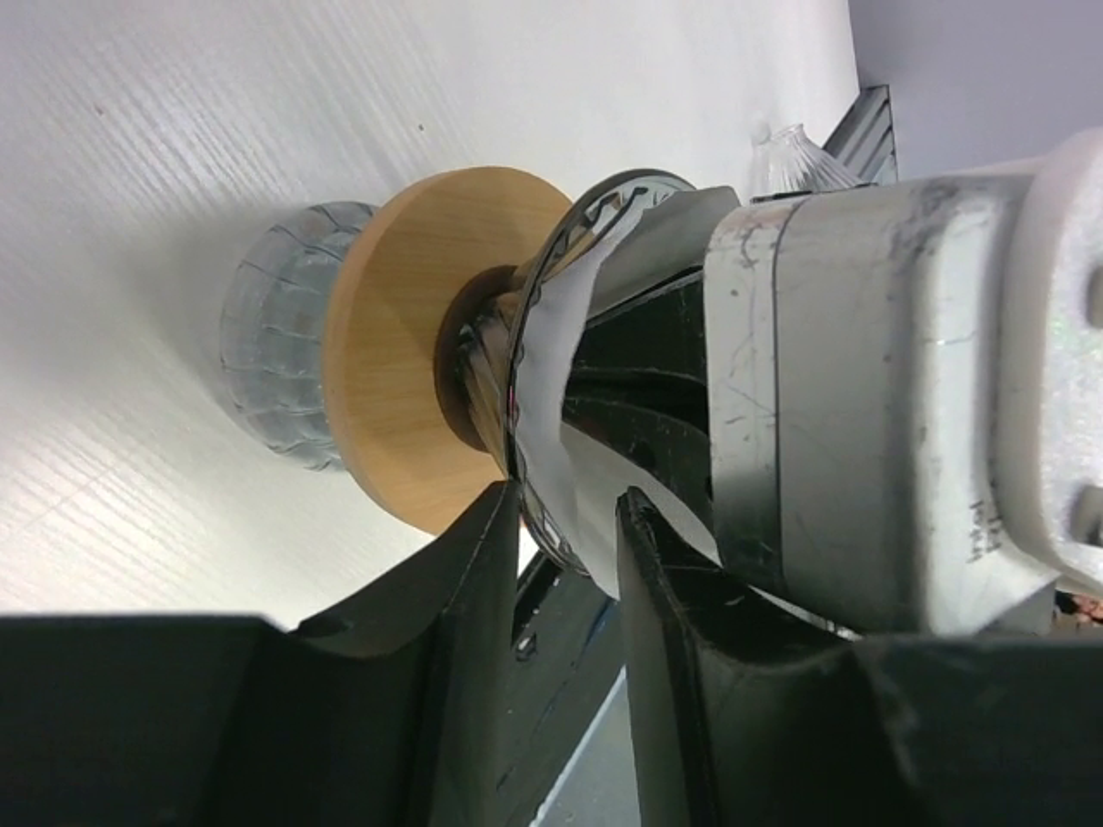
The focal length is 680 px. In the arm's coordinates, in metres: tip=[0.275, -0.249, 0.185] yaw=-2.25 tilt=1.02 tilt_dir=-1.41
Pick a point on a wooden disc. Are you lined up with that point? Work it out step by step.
Wooden disc: at (466, 223)
Spot straight below the gripper: (534, 492)
Gap right in the image ≈ 0.022 m, after correcting for the viewing angle (in raw pixels, the point is left of the landing spot)
Gap up in the image ≈ 0.065 m
Image right, in the arm's axes = (cos(yaw), sin(yaw)) = (cos(-2.25), sin(-2.25)) = (-0.628, -0.778)
Image up, in the arm's axes = (-sin(yaw), cos(yaw)) = (0.778, -0.628)
Move = gap right · image right + gap up · image up = 0.022 · (-0.628, -0.778) + 0.065 · (0.778, -0.628) = (0.037, -0.058) m
Goal = tip + move = (0.275, -0.249) + (0.037, -0.058) = (0.312, -0.307) m
Length of the move = √(0.037² + (-0.058)²) = 0.069 m
Lined up (within 0.02 m)? 0.069 ≥ 0.02, so no
